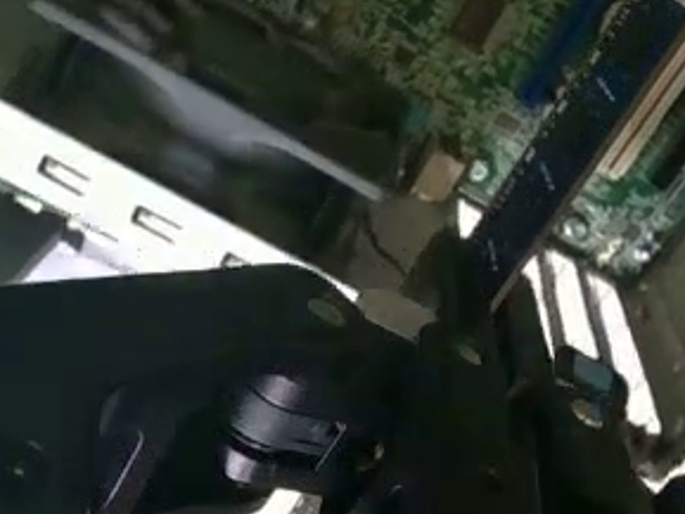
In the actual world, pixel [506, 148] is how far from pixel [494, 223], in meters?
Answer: 0.220 meters
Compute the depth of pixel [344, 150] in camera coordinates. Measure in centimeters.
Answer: 23.6 centimeters
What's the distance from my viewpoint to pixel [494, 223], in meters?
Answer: 0.150 meters
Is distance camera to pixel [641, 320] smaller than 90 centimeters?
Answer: Yes
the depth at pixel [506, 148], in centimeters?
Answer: 36.3 centimeters
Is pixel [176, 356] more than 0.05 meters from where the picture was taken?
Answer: Yes
